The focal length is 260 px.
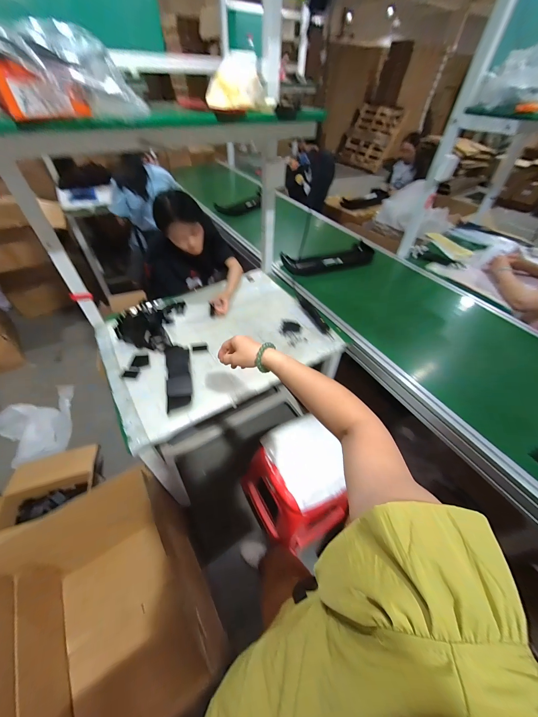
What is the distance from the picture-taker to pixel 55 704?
32.55 inches

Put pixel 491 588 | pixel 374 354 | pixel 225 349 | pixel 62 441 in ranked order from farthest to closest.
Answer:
pixel 62 441 → pixel 374 354 → pixel 225 349 → pixel 491 588

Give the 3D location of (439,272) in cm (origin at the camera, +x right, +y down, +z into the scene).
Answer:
(87.8, -44.4, 135.2)

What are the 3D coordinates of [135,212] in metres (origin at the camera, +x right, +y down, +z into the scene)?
(-0.865, -0.948, 1.700)

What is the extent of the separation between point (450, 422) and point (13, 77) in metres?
1.165

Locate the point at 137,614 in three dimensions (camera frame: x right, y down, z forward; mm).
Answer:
(-506, 984, 1007)

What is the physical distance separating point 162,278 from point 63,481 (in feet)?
3.634

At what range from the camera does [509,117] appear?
35.31 inches

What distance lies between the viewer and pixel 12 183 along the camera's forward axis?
0.648m

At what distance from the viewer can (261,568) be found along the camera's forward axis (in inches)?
41.87

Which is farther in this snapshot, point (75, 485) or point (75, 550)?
point (75, 485)

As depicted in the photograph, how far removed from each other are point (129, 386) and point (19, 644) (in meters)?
0.862

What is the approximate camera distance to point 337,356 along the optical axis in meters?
1.051

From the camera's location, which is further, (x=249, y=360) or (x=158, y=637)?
(x=158, y=637)

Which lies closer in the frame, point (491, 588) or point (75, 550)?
point (491, 588)

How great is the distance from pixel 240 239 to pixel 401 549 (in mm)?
1438

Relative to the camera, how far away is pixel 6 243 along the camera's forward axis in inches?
64.99

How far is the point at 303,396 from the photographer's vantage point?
44.2 centimetres

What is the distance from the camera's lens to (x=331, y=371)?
1123 millimetres

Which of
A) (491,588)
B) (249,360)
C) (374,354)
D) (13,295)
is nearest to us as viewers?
(491,588)

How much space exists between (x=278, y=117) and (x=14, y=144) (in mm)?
642

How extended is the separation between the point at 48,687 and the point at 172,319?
1.254m

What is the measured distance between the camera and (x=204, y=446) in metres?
1.444
